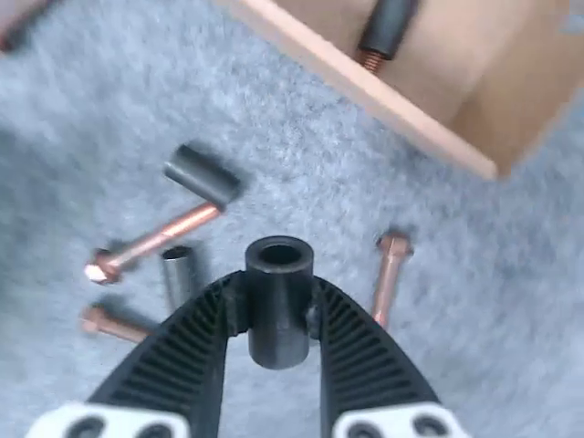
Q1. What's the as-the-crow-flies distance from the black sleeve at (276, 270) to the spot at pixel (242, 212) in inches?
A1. 4.4 in

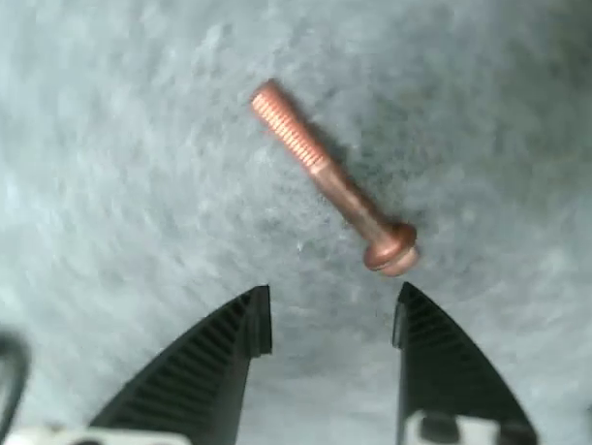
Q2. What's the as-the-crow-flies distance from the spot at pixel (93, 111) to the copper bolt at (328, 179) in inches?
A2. 3.1 in

